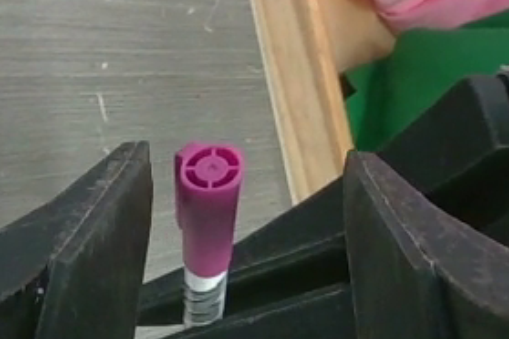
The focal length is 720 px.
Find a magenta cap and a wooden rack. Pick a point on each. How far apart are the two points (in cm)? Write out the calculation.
Magenta cap: pixel (208, 170), depth ≈ 13.4 cm
Wooden rack: pixel (325, 33), depth ≈ 50.1 cm
Offset across the image ≈ 7.6 cm
Depth offset = 50.1 - 13.4 = 36.7 cm
Distance = √(offset across the image² + depth offset²) = √(7.6² + 36.7²) = 37.5 cm
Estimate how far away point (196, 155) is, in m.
0.137
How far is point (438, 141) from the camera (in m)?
0.174
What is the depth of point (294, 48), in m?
0.507
